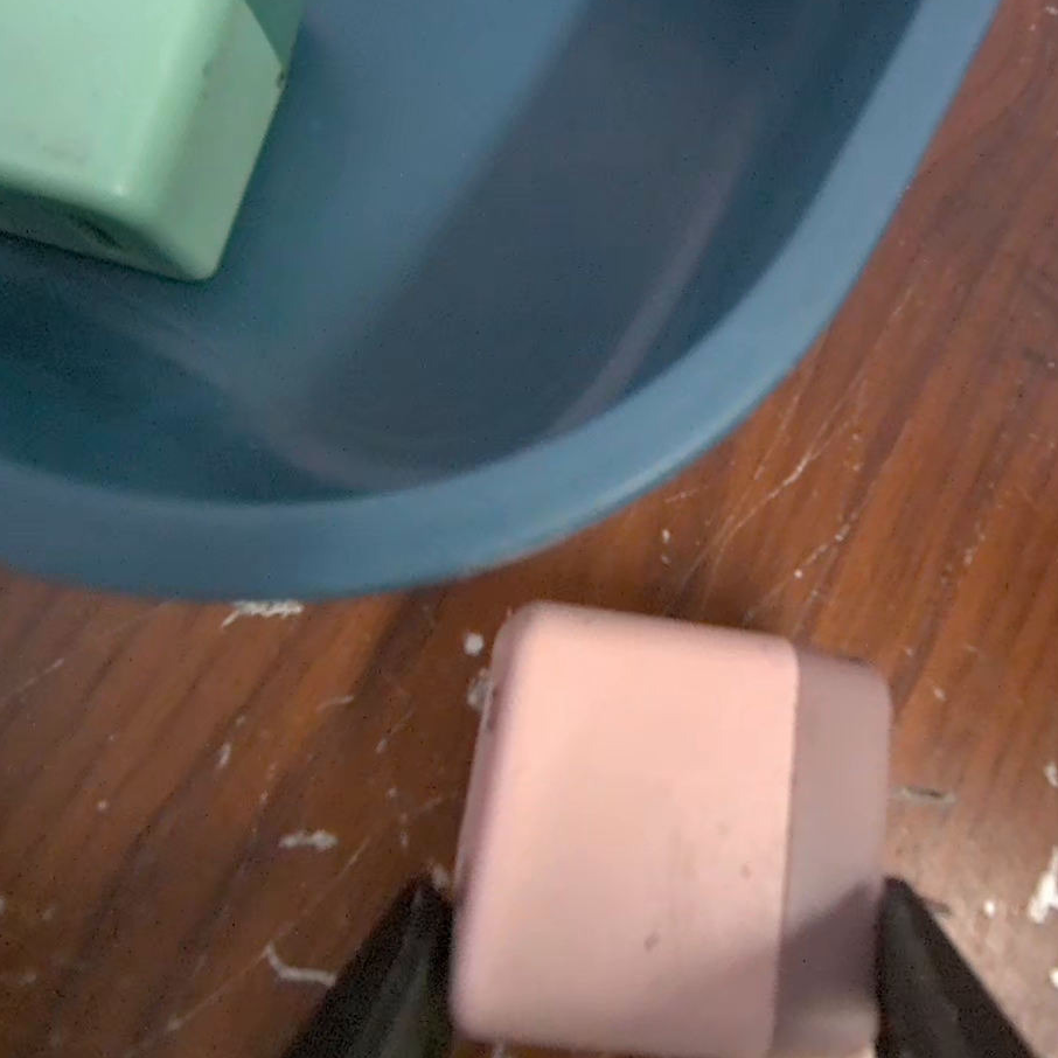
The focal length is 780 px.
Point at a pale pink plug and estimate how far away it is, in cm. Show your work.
Position in the image: (670, 846)
Edges: (463, 817), (881, 856)
Size in pixels = √((881 − 463)² + (856 − 817)²) = 420 px
True size ≈ 4.1 cm
Depth = focal length × true size / size in pixels = 780 × 4.1 / 420 = 7.6 cm
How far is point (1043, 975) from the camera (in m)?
0.11
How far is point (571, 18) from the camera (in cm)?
12.7
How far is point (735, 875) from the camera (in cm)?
7.5
